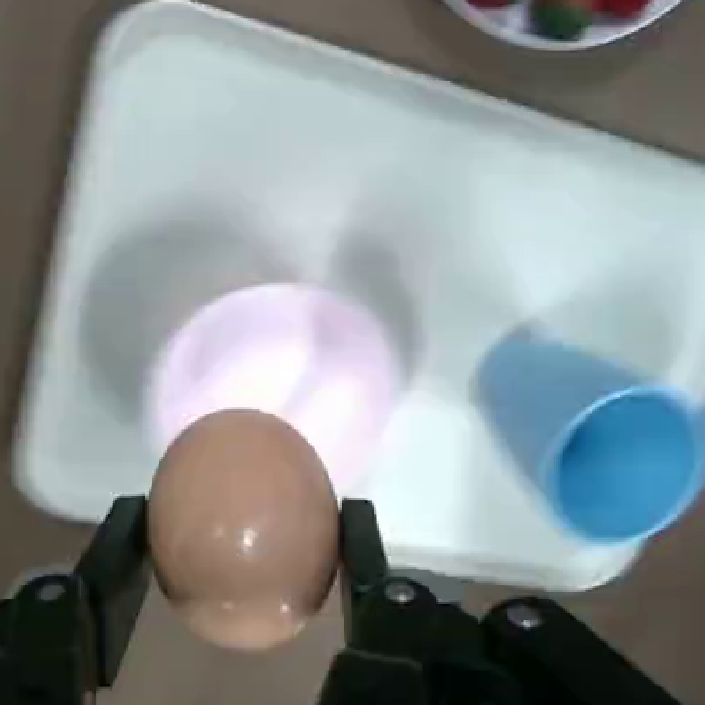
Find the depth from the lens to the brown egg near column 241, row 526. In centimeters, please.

12.8 cm

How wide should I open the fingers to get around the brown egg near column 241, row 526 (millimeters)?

37 mm

